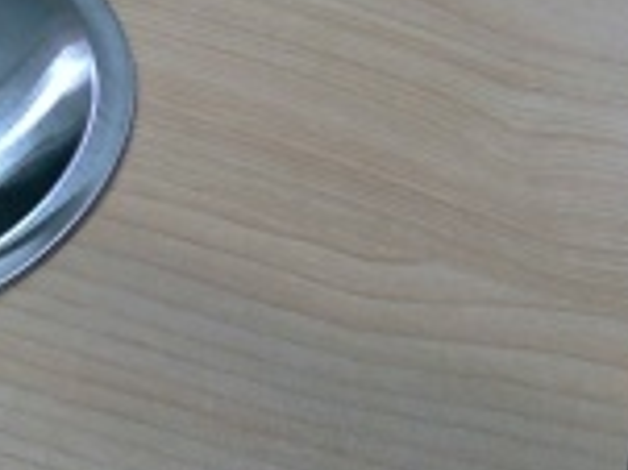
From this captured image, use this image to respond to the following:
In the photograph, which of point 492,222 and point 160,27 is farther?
point 160,27

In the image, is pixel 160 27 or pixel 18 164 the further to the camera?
pixel 160 27

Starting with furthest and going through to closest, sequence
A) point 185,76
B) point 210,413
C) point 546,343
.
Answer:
point 185,76
point 546,343
point 210,413

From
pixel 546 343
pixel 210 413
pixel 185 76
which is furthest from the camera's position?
pixel 185 76

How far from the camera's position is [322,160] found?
0.221 meters

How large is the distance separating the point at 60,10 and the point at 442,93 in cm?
9.9

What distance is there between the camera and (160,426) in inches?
6.80

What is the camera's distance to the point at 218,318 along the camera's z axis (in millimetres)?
190

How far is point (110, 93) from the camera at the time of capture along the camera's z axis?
21.9 cm

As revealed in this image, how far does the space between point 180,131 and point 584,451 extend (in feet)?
0.376

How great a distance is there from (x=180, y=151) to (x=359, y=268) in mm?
51

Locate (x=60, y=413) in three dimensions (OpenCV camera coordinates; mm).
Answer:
(-50, 35, 171)

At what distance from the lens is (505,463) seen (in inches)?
7.08

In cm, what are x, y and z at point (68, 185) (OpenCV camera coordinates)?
(-5.5, -1.1, 20.0)

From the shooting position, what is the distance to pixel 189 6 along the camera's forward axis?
248mm

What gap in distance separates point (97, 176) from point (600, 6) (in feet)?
0.494

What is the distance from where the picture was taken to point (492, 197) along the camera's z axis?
0.222m

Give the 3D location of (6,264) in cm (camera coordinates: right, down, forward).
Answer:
(-6.6, 0.6, 18.6)

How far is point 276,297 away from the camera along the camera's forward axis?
0.195 metres

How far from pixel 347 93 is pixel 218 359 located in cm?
8.4

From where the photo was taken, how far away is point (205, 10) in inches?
9.75
